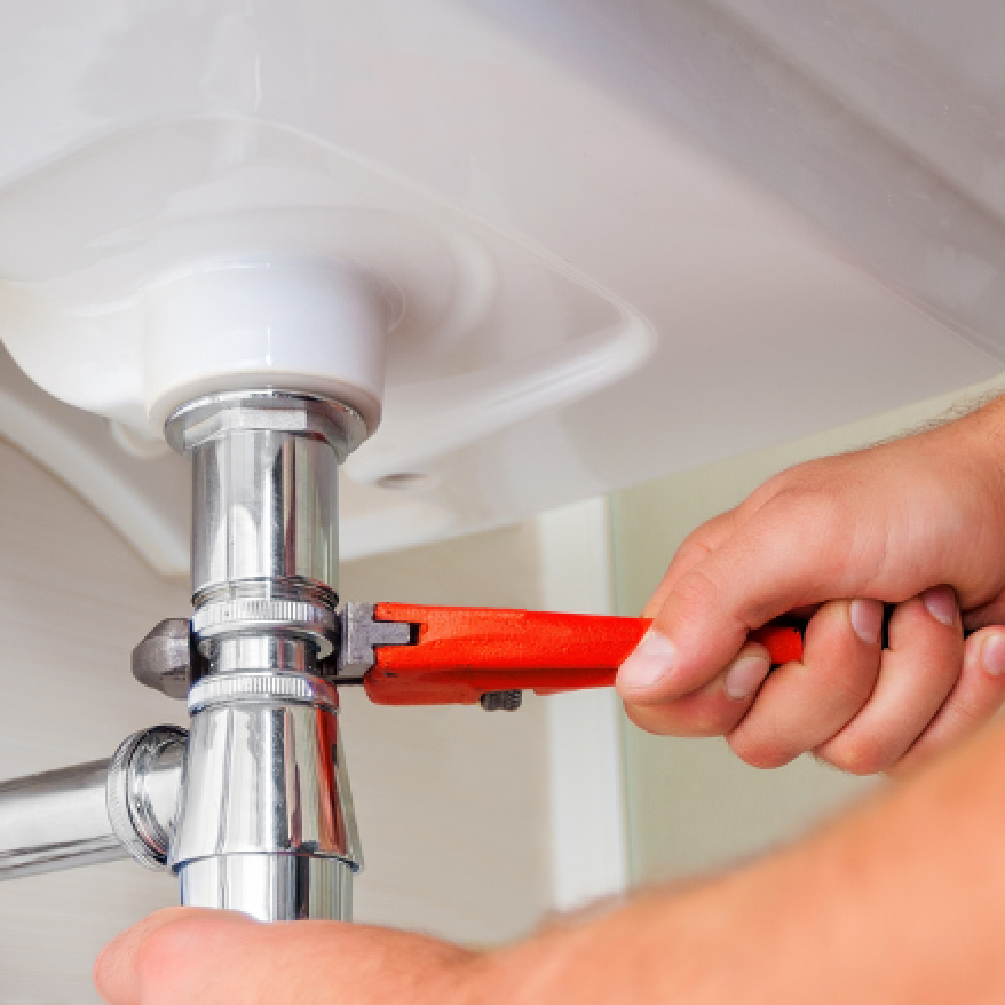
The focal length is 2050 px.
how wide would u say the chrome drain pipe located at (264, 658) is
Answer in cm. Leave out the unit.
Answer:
3.1
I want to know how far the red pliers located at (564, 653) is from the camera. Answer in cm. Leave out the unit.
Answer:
50.2
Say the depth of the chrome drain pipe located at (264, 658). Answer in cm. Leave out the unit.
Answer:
47.8
